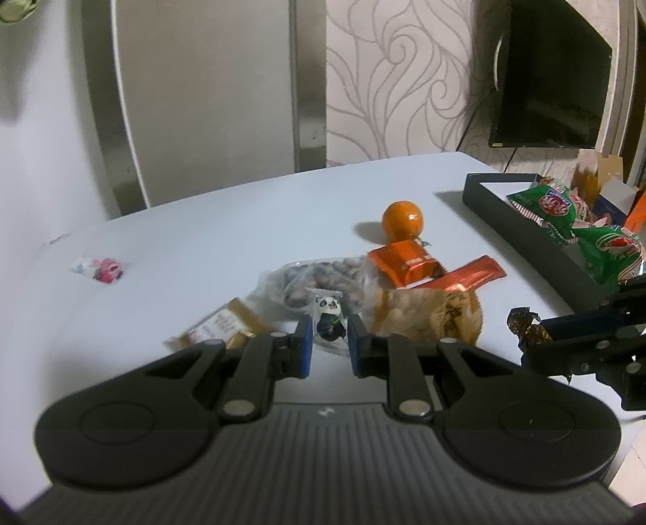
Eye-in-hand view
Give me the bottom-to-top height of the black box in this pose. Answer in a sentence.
Its top is 1.5 inches up.
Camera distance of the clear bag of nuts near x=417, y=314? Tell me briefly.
7.7 inches from the camera.
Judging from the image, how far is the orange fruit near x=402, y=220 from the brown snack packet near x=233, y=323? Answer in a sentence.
That's roughly 7.3 inches.
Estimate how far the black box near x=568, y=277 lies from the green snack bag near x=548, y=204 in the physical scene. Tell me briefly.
Roughly 4.0 inches in a straight line.
